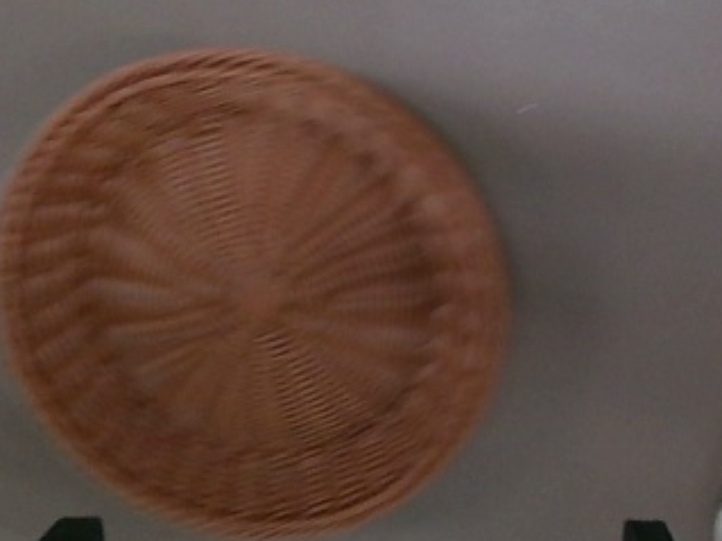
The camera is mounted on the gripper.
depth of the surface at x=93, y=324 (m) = 0.561
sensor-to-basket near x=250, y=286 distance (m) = 0.543
